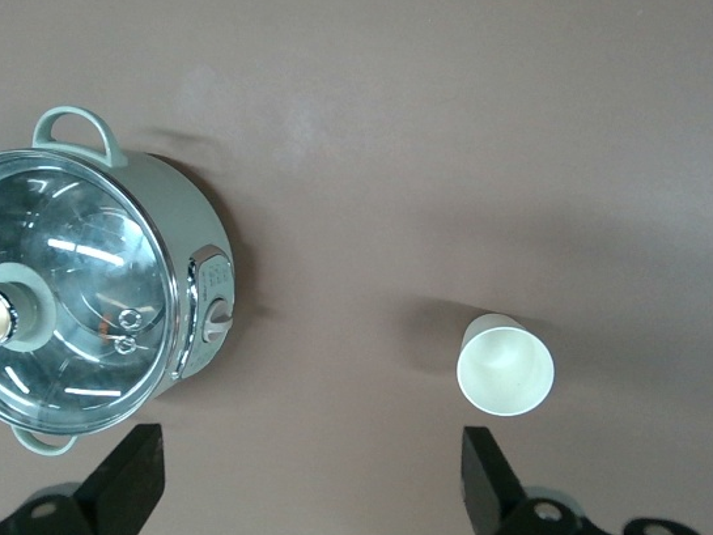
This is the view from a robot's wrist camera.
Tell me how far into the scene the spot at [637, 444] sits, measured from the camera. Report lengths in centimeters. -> about 49.7 cm
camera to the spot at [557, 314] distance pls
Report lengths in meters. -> about 0.486 m
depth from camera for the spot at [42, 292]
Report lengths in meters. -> about 0.372 m
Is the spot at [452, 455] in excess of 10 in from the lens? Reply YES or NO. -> YES
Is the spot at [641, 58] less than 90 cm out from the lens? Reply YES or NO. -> YES
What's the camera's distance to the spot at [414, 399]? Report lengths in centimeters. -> about 52.2 cm
